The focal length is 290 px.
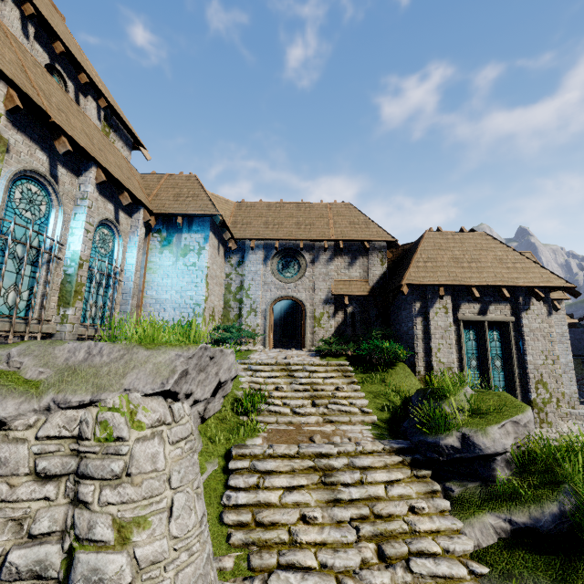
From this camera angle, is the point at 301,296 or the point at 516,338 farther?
the point at 301,296

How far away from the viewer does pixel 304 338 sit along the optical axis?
50.5 feet

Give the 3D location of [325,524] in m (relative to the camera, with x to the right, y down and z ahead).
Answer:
(0.67, 4.64, 5.84)

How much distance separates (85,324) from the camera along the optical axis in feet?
31.0

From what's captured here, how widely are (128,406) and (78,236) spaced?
24.2 ft

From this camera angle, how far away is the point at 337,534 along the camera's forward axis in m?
5.55

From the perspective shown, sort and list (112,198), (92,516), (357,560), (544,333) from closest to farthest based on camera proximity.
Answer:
(92,516), (357,560), (112,198), (544,333)

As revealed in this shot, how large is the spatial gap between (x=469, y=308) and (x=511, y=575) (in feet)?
30.8

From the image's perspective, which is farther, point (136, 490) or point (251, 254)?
point (251, 254)

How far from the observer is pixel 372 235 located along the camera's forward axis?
16.0 metres

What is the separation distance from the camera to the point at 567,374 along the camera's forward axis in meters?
14.7

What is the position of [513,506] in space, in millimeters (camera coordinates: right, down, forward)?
(4482, 4352, 5914)

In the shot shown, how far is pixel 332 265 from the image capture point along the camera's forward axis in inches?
625

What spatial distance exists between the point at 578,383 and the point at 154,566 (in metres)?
40.4

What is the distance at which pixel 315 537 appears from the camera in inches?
215

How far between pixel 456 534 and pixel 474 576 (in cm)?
68

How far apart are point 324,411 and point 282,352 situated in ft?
16.2

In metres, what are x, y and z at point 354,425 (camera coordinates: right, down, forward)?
(1.91, 4.08, 8.92)

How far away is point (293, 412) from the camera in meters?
9.27

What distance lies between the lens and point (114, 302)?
10.9 meters

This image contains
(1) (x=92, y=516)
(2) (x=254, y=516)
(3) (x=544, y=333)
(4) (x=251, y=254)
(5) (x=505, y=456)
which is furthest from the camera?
(4) (x=251, y=254)

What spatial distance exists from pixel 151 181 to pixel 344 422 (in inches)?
572

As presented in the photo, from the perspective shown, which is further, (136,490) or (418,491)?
(418,491)
